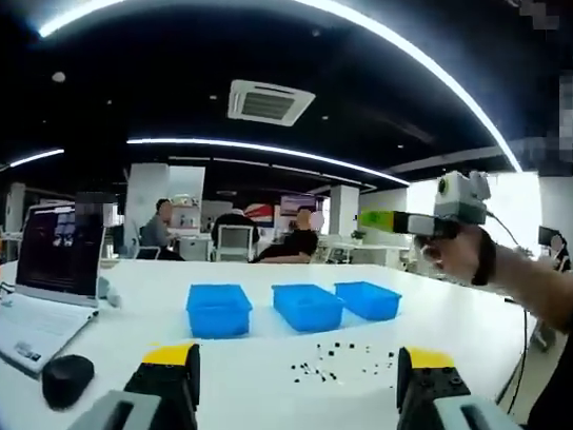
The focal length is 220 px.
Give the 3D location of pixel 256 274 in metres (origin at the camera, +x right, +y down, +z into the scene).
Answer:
(-0.128, 0.249, 0.908)

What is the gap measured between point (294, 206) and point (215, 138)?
1.881 metres

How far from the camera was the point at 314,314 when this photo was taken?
39.8cm

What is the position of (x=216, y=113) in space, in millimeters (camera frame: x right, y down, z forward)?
(-997, -1489, 2860)

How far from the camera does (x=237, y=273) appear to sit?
90.5 cm

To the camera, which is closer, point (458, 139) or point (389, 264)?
point (458, 139)

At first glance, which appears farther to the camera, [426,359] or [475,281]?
[475,281]

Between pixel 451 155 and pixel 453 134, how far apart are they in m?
0.777

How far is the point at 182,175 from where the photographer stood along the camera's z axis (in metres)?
3.973

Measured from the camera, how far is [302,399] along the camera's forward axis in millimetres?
189

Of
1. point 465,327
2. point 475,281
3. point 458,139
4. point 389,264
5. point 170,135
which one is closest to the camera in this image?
point 475,281

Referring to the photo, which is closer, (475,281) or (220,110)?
(475,281)

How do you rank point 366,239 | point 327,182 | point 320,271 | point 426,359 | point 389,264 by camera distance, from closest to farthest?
point 426,359
point 320,271
point 389,264
point 366,239
point 327,182

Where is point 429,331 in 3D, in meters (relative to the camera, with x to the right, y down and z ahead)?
(0.310, 0.240, 0.358)

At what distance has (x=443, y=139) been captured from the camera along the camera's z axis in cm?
274.6

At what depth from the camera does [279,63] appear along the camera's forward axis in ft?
6.153

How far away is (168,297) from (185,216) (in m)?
3.649

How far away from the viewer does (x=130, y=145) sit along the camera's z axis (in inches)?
140.29

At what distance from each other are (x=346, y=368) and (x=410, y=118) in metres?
3.158

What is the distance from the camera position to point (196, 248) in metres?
3.051

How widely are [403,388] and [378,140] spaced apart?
3817mm

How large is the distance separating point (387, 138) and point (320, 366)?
363.9cm

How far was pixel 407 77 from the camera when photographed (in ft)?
5.746
